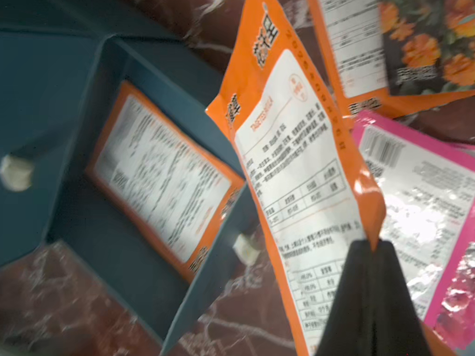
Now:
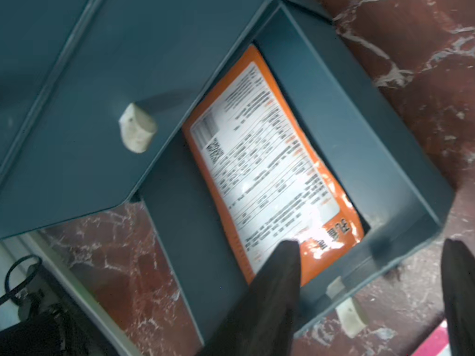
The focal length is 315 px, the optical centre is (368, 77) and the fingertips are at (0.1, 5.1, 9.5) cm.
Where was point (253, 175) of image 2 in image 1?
[158, 186]
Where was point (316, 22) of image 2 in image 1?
[159, 44]
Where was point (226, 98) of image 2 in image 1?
[116, 132]
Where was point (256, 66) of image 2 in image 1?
[134, 97]
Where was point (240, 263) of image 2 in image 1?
[169, 260]
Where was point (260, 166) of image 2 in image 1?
[162, 176]
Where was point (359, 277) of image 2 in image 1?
[245, 218]
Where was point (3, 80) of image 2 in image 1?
out of view
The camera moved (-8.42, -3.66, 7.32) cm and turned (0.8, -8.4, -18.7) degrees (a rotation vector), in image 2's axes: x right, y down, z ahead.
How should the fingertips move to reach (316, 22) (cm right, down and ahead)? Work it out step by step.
Match in image 1: (159, 44)
Lens distortion: small
With the camera's turn undone = (159, 44) rotated by (-0.8, 8.4, 18.7) degrees = (238, -2)
Parallax in x = 238 - 316 = -78 px
Pixels from centre = 238 - 368 = -130 px
Depth = (focal length * move right - pixels from centre * move ahead) / parallax = (315 * (-8.42) - (-130) * 7.32) / (-78) = (-2652.3 - (-951.6)) / (-78) = -1700.7 / (-78) = 21.8 cm
Right of the camera: about -3.6 cm
Down from the camera: about -3.5 cm
From the fingertips = (right, down, depth) - fingertips = (-3.6, -3.5, 21.8) - (0.1, 5.1, 9.5) = (-3.7, -8.6, 12.3) cm
Would the fingertips close on that exact spot? no
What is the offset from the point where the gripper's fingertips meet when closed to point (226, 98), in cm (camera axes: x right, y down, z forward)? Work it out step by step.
Match in image 1: (116, 132)
Lens distortion: small
With the camera's turn undone = (116, 132) rotated by (-0.8, 8.4, 18.7) degrees = (179, 62)
Parallax in x = 179 - 226 = -47 px
Pixels from centre = 179 - 368 = -189 px
Depth = (focal length * move right - pixels from centre * move ahead) / parallax = (315 * (-8.42) - (-189) * 7.32) / (-47) = (-2652.3 - (-1383.48)) / (-47) = -1268.82 / (-47) = 27.0 cm
Right of the camera: about -12.3 cm
Down from the camera: about 1.7 cm
From the fingertips = (right, down, depth) - fingertips = (-12.3, 1.7, 27.0) - (0.1, 5.1, 9.5) = (-12.4, -3.4, 17.5) cm
Would the fingertips close on that exact spot? no
